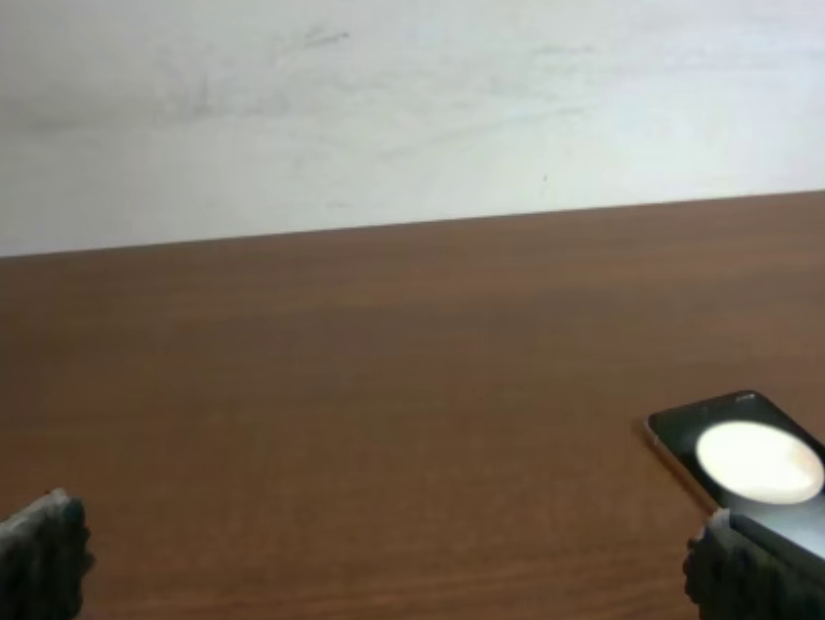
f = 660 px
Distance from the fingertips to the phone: 0.288 meters.
